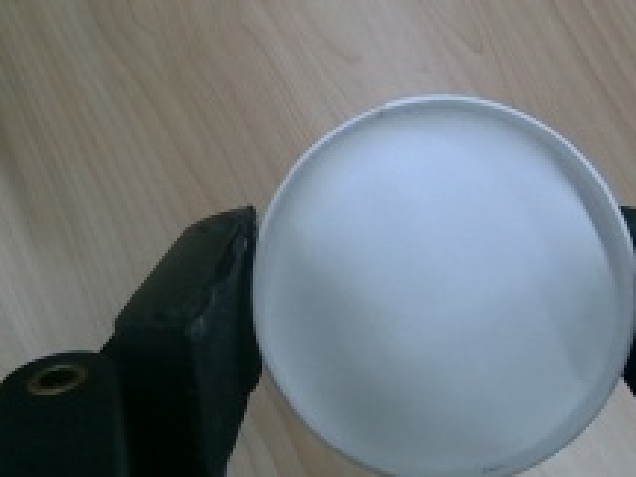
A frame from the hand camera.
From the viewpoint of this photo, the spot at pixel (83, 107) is 35 cm away.
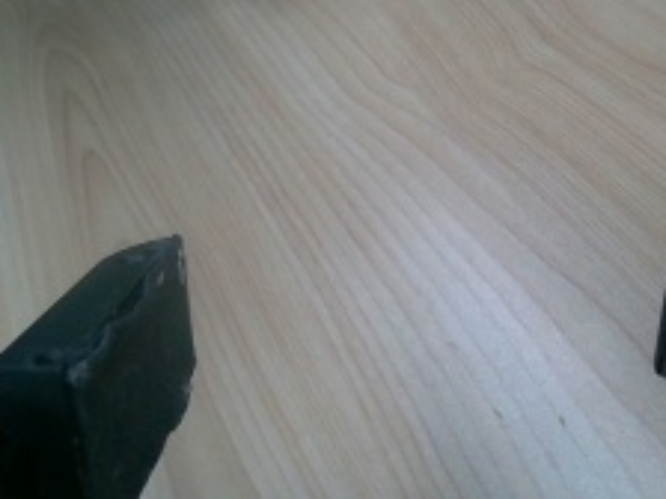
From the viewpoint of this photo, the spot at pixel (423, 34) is 29 cm away.
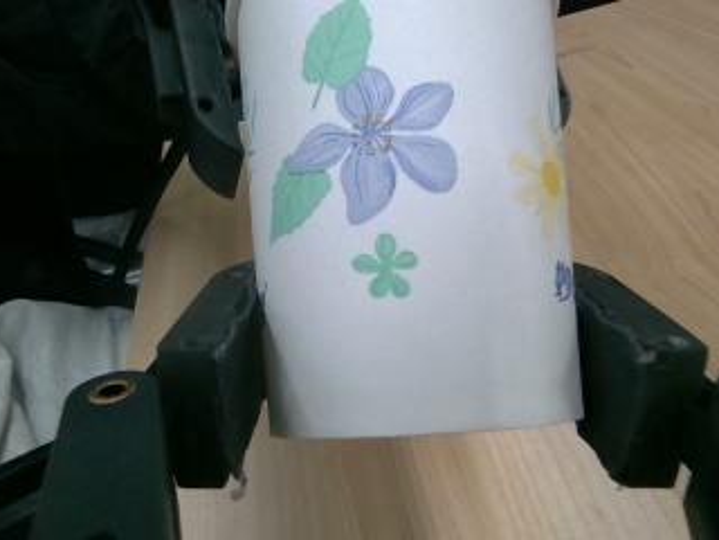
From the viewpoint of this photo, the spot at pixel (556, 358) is 8 cm away.
